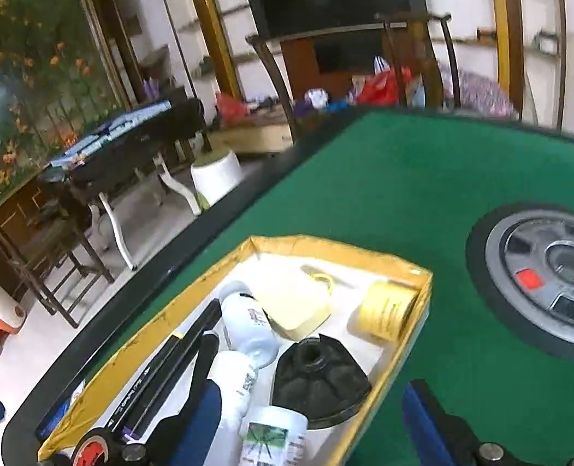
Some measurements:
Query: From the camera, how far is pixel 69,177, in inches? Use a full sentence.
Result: The estimated depth of pixel 69,177 from the camera is 50.6 inches.
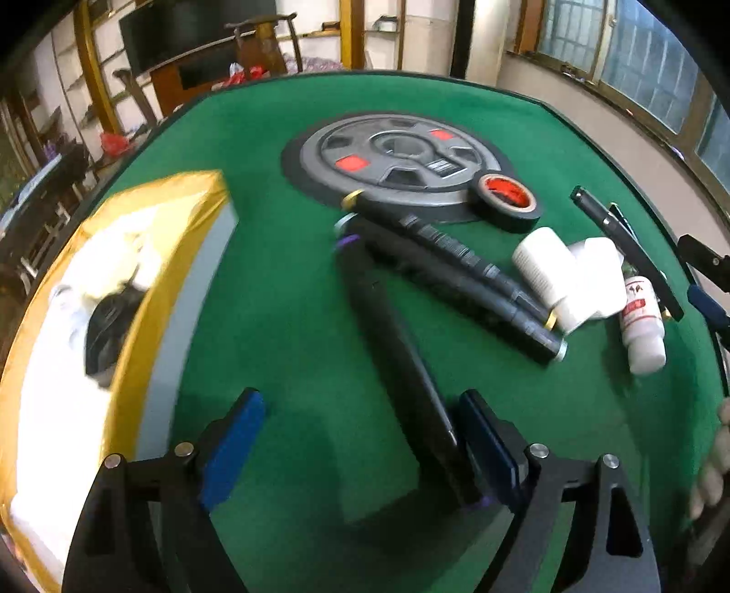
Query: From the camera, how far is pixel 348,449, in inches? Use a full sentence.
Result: The estimated depth of pixel 348,449 from the camera is 4.4 inches.
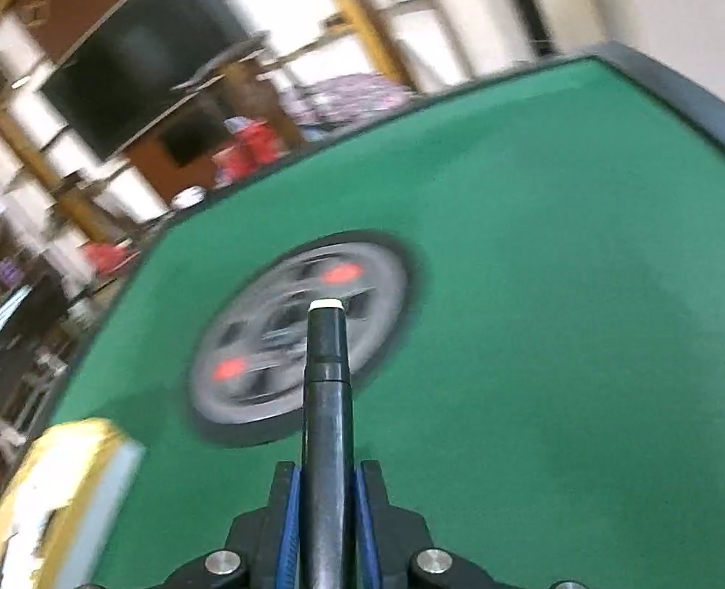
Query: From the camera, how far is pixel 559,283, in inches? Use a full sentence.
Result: The estimated depth of pixel 559,283 from the camera is 10.1 inches.
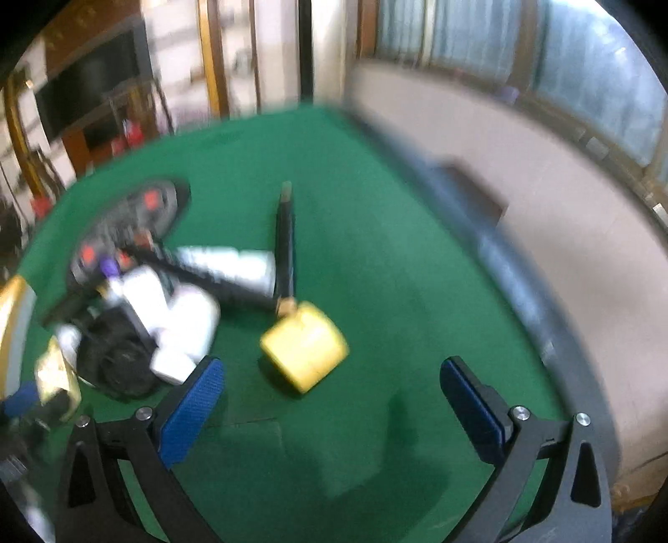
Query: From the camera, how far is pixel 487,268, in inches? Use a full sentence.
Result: The estimated depth of pixel 487,268 from the camera is 8.0 inches.
